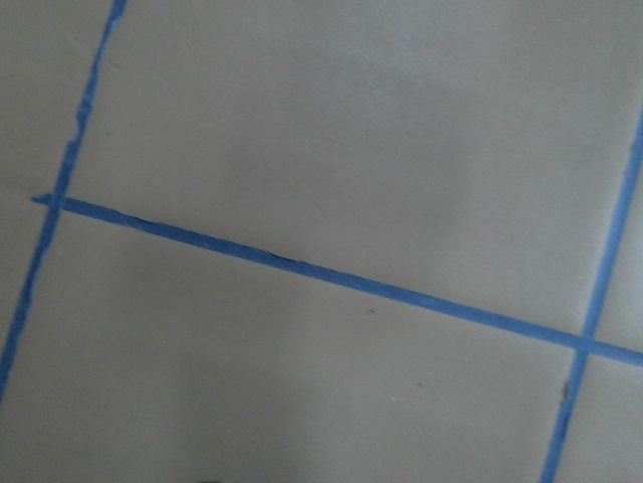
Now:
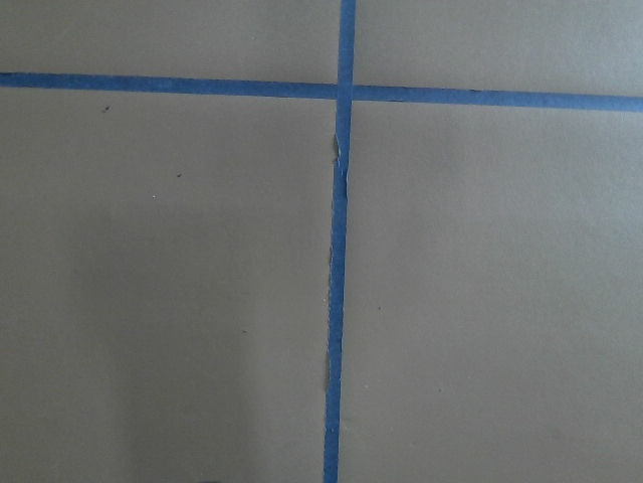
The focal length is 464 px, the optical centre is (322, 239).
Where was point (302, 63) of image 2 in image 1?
[553, 311]
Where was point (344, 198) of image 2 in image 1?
[562, 439]
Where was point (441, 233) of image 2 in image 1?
out of view
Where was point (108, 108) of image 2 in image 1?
[372, 310]
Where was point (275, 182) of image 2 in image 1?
[504, 411]
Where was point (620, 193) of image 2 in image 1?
out of view
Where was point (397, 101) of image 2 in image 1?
[628, 363]
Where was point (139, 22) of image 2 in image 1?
[418, 242]
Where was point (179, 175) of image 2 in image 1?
[420, 384]
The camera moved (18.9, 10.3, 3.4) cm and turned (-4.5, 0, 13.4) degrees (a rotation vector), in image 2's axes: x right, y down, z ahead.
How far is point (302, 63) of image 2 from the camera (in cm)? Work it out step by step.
Match in image 1: (553, 311)
Lens distortion: small
Corrected for the turn = (553, 311) rotated by (4.5, 0, -13.4) degrees = (558, 219)
Disparity in x = 558 - 302 = 256 px
Pixels from centre = 558 - 322 = 236 px
Depth = (focal length * move right - pixels from centre * move ahead) / disparity = (464 * 18.9 - 236 * 3.4) / 256 = (8769.6 - 802.4) / 256 = 7967.2 / 256 = 31.1 cm
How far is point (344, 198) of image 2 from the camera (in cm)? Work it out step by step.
Match in image 1: (562, 439)
Lens distortion: small
Corrected for the turn = (562, 439) rotated by (4.5, 0, -13.4) degrees = (591, 339)
Disparity in x = 591 - 344 = 247 px
Pixels from centre = 591 - 322 = 269 px
Depth = (focal length * move right - pixels from centre * move ahead) / disparity = (464 * 18.9 - 269 * 3.4) / 247 = (8769.6 - 914.6) / 247 = 7855 / 247 = 31.8 cm
